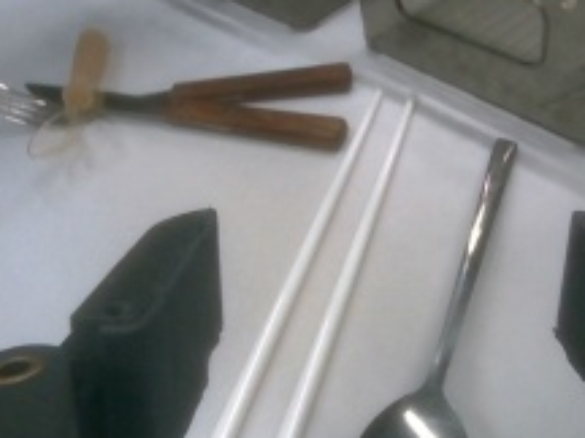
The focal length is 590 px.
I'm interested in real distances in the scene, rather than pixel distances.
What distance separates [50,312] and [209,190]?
0.083m

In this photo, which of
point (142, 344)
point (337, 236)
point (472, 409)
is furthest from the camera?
point (337, 236)

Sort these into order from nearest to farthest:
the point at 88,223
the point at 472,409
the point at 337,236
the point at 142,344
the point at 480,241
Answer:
the point at 142,344
the point at 472,409
the point at 480,241
the point at 337,236
the point at 88,223

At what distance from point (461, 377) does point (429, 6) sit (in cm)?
16.9

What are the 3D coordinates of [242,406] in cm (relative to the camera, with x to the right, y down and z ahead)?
(-1.6, 6.2, 19.7)

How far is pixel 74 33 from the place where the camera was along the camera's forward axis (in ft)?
1.331

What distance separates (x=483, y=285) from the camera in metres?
0.209

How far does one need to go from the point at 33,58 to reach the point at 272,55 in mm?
163

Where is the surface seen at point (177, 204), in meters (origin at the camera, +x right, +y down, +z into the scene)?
(-0.051, -0.007, 0.272)

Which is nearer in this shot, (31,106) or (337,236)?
(337,236)

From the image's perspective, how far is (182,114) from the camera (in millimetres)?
303

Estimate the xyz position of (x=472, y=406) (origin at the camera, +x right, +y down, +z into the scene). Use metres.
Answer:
(0.056, 0.059, 0.181)

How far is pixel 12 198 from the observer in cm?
29.8

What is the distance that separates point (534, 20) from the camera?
226mm

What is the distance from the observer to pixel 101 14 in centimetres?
41.7

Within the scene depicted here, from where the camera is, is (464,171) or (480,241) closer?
(480,241)

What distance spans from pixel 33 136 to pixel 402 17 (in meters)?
0.207

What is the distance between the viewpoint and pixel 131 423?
0.233ft

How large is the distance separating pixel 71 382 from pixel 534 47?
0.226m

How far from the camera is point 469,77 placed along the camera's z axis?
0.271 metres

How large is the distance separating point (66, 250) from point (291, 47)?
0.559 feet

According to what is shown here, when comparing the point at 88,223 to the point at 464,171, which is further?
the point at 88,223

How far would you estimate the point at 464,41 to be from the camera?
10.26 inches
